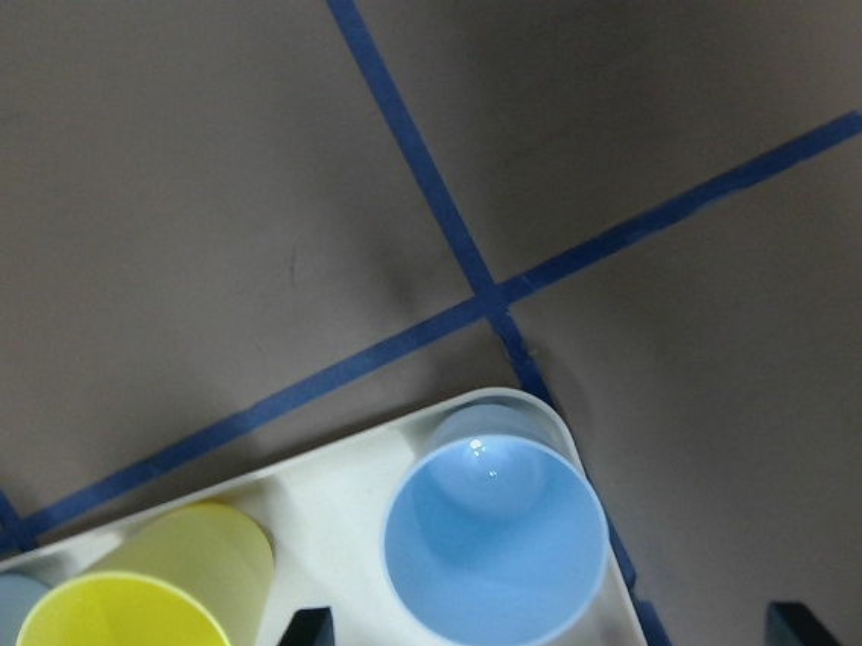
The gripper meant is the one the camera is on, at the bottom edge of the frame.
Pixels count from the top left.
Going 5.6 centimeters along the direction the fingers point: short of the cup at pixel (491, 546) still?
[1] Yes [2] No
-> [1]
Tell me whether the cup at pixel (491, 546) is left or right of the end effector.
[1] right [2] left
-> [2]
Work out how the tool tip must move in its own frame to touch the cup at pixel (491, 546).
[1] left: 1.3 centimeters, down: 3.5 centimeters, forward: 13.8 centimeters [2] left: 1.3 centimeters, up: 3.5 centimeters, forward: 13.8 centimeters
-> [1]
